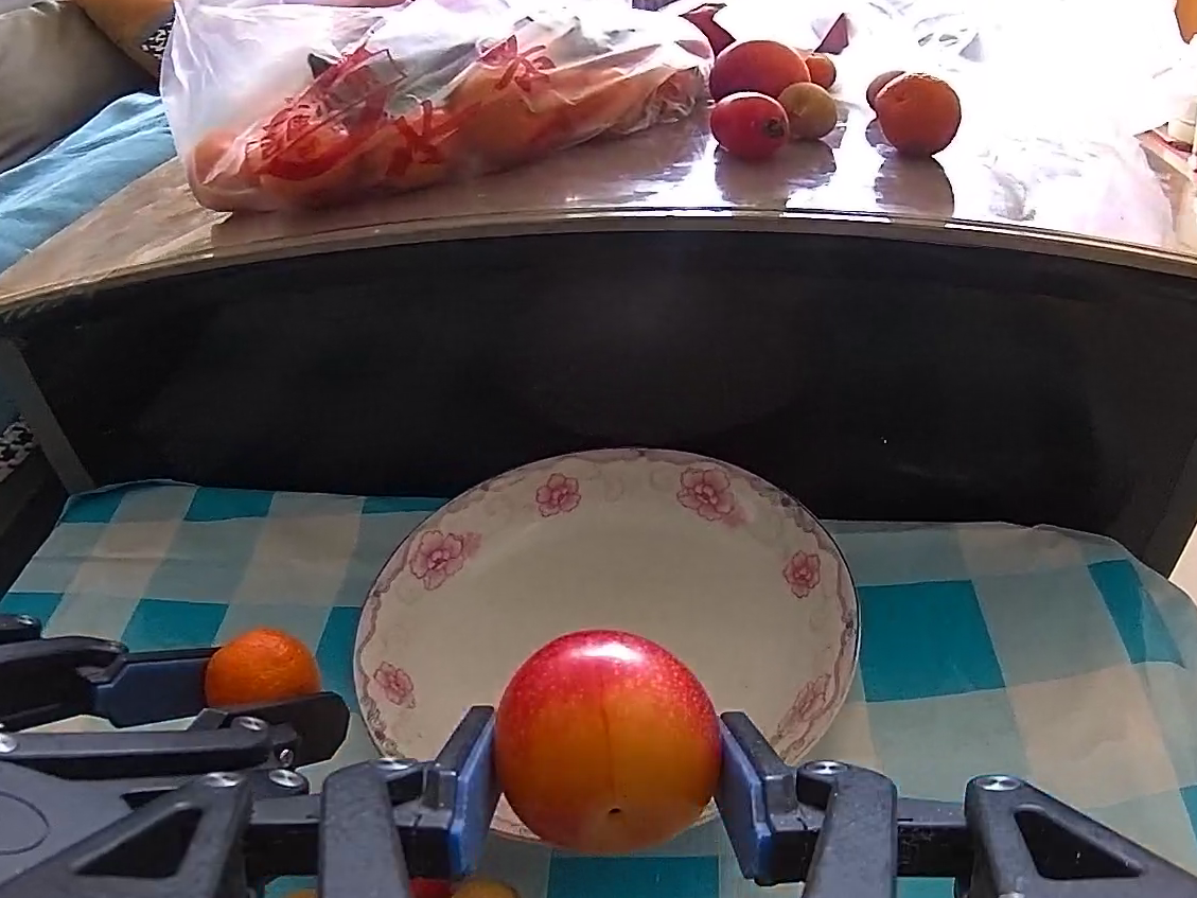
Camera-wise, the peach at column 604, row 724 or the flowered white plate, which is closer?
Closer: the peach
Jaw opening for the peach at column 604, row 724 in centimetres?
I'd estimate 3.6 centimetres.
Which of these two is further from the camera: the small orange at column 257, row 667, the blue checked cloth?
The blue checked cloth.
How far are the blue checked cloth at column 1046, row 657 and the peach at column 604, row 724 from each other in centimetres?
It's about 23.2 centimetres.
